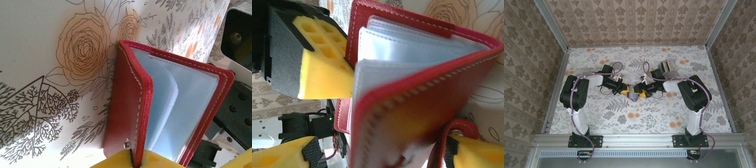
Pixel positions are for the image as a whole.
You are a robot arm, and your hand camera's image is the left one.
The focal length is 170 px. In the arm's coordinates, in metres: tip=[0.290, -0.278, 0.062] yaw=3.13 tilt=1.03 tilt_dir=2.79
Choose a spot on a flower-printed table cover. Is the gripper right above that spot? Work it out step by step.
Flower-printed table cover: pixel (32, 46)
Going straight down, the gripper lands at: (75, 124)
Error right in the picture ≈ -0.006 m
Error up in the picture ≈ 0.059 m
Picture right, in the arm's axes = (cos(yaw), sin(yaw)) = (cos(3.13), sin(3.13)) = (-1.000, 0.012)
Picture up, in the arm's axes = (-sin(yaw), cos(yaw)) = (-0.012, -1.000)
Move = error right * picture right + error up * picture up = -0.006 * (-1.000, 0.012) + 0.059 * (-0.012, -1.000) = (0.005, -0.059) m
New position = tip + move = (0.290, -0.278) + (0.005, -0.059) = (0.295, -0.337) m
Distance to move = sqrt(0.005^2 + (-0.059)^2) = 0.059 m
Lined up (within 0.02 m)? 0.059 >= 0.02, so no
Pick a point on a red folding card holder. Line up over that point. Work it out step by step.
Red folding card holder: pixel (127, 101)
Going straight down, the gripper lands at: (75, 124)
Error right in the picture ≈ 0.018 m
Error up in the picture ≈ 0.023 m
Picture right, in the arm's axes = (cos(yaw), sin(yaw)) = (cos(3.13), sin(3.13)) = (-1.000, 0.012)
Picture up, in the arm's axes = (-sin(yaw), cos(yaw)) = (-0.012, -1.000)
Move = error right * picture right + error up * picture up = 0.018 * (-1.000, 0.012) + 0.023 * (-0.012, -1.000) = (-0.018, -0.023) m
New position = tip + move = (0.290, -0.278) + (-0.018, -0.023) = (0.272, -0.301) m
Distance to move = sqrt((-0.018)^2 + (-0.023)^2) = 0.029 m
Lined up to begin with (within 0.02 m)? 0.029 >= 0.02, so no
